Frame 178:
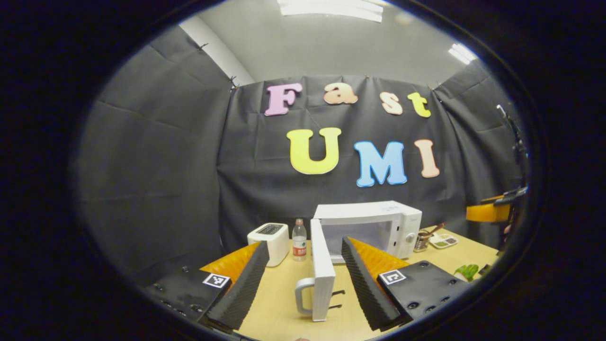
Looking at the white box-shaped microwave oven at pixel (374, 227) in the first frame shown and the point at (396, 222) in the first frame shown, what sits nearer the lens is the point at (396, 222) in the first frame shown.
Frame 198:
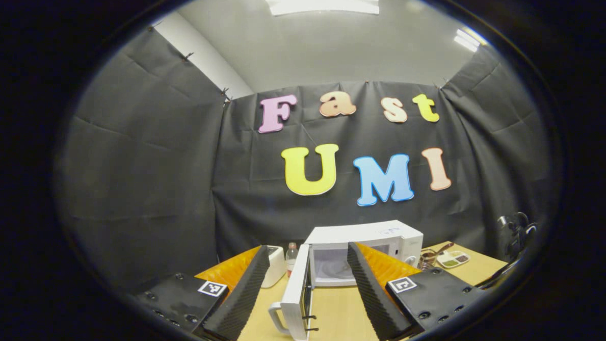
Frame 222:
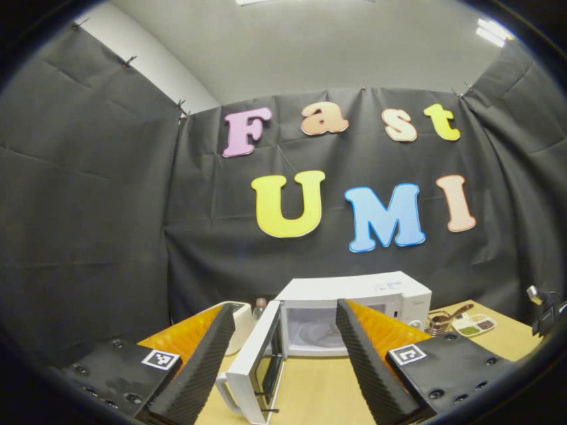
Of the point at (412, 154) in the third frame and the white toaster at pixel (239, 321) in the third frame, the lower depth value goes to the white toaster at pixel (239, 321) in the third frame.
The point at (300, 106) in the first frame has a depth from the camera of 104 centimeters.
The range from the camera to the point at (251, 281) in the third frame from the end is 8 centimeters.
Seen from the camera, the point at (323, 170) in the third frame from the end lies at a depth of 94 centimeters.
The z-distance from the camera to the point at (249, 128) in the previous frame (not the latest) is 115 centimeters.
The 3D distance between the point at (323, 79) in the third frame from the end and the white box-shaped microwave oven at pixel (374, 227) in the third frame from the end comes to 131 centimeters.
